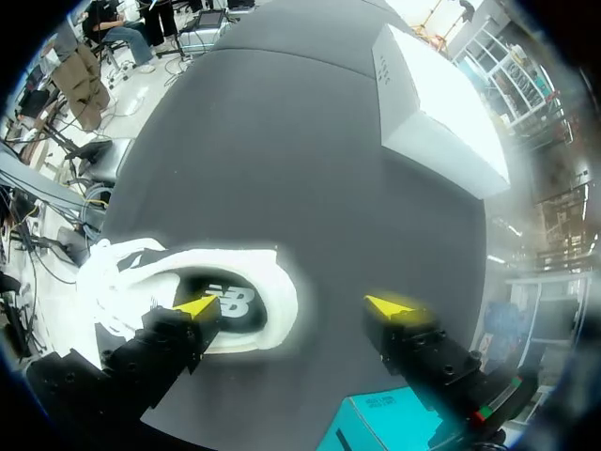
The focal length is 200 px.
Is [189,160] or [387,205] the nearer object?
[189,160]

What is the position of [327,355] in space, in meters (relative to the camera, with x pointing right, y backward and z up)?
(0.041, -0.208, -0.159)

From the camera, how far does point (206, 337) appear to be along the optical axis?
0.273 ft

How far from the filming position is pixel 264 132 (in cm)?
24.7

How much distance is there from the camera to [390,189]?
25.7 centimetres

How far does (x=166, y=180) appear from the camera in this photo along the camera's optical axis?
219 mm

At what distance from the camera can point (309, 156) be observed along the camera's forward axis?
0.249 meters

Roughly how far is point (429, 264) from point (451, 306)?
0.103 metres

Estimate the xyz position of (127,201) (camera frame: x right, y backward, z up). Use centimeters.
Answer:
(-23.7, -20.6, 3.7)

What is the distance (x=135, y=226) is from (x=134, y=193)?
0.050m

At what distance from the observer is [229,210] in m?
0.224

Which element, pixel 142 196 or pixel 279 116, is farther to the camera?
pixel 279 116

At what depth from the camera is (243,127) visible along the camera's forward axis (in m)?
0.245

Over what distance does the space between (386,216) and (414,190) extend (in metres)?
0.077

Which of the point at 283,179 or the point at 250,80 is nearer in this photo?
the point at 283,179

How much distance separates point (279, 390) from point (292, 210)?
0.234m

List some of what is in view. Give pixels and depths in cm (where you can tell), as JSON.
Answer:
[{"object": "teal shoebox", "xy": [376, 423]}, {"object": "white box", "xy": [436, 113], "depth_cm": 17.9}, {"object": "sneaker", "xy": [277, 281]}, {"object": "dark insole", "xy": [235, 303]}]

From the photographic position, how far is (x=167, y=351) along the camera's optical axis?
0.168 ft
